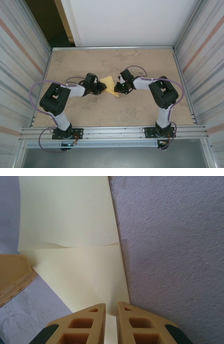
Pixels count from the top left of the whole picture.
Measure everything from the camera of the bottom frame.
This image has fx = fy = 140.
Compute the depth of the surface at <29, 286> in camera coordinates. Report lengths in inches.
6.9 in, roughly.
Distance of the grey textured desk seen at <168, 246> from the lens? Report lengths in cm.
Somewhere near 6.6 cm.
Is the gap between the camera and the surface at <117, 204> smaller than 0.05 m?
No.
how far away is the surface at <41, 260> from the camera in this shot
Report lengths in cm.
The camera is 12.9 cm from the surface at <41, 260>.
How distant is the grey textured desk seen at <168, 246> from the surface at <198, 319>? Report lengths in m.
Around 0.038 m, point to point.
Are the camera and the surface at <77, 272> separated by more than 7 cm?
Yes.
